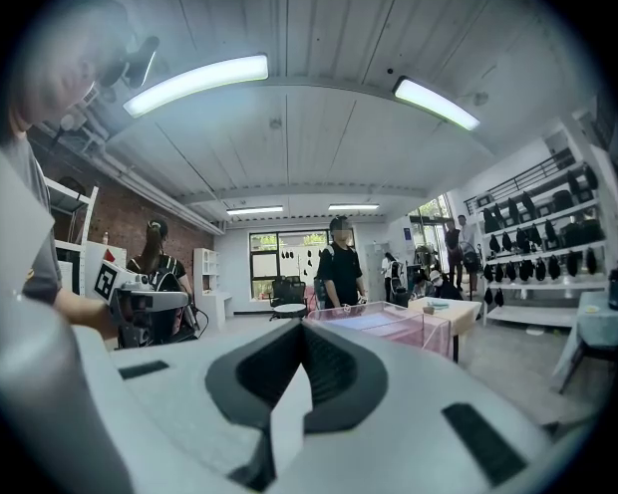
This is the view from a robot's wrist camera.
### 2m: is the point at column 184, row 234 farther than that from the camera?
Yep.

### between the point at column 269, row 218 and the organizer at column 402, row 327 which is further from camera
point at column 269, row 218

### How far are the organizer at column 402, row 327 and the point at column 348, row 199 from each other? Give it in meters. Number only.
3.68

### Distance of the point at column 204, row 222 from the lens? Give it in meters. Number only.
3.18

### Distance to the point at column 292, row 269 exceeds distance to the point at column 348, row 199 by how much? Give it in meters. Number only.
0.78

